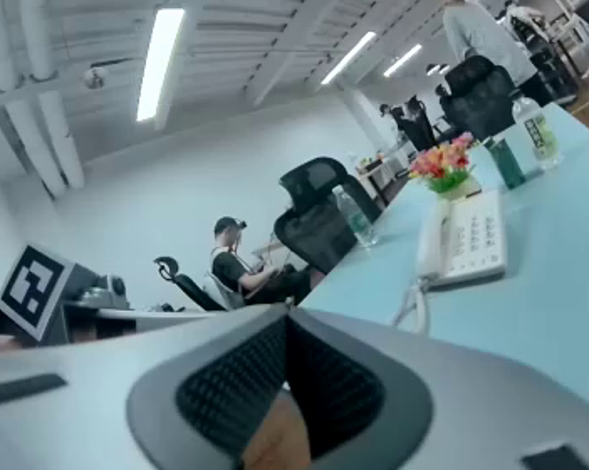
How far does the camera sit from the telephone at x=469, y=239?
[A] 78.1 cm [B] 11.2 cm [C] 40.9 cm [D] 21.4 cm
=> [C]
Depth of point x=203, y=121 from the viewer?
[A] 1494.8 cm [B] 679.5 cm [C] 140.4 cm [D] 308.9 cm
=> [D]
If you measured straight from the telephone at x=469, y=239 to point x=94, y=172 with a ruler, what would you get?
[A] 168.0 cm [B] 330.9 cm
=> [B]
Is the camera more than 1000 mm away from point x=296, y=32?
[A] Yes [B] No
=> [A]
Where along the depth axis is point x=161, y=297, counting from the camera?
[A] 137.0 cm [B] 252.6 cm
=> [B]
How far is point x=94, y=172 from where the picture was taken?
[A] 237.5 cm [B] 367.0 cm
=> [A]
